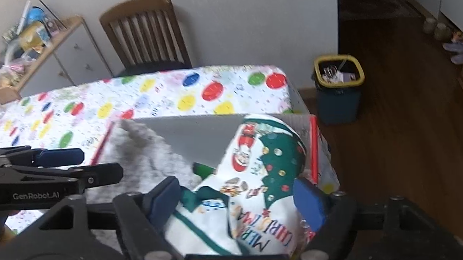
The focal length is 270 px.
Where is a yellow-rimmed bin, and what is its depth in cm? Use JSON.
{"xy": [336, 99], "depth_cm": 118.8}
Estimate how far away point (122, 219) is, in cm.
7.3
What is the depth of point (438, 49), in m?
1.58
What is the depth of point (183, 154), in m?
0.38
